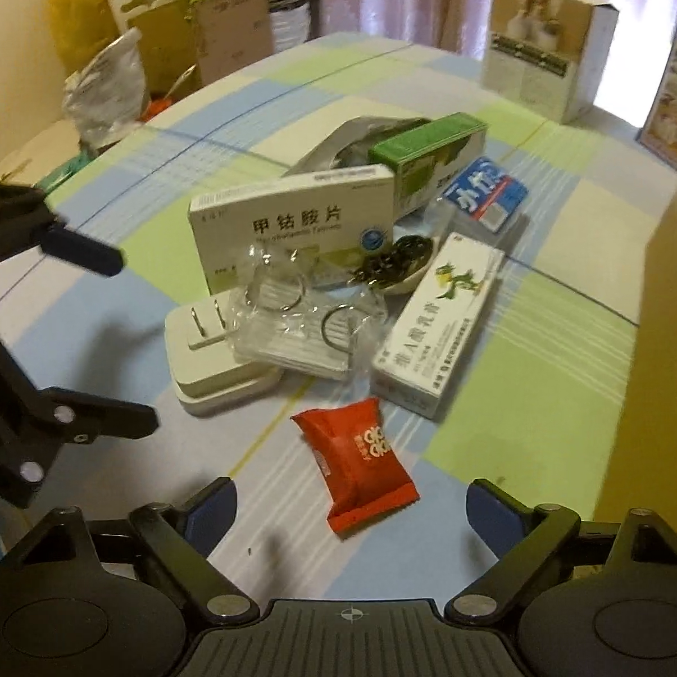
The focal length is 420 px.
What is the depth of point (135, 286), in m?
0.280
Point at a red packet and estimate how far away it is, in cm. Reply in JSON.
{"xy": [366, 477], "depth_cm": 18.9}
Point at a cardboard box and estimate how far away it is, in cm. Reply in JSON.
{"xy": [547, 51], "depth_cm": 34.4}
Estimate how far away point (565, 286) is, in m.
0.276
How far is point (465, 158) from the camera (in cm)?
30.5
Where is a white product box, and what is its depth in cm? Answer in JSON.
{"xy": [416, 361], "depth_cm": 21.4}
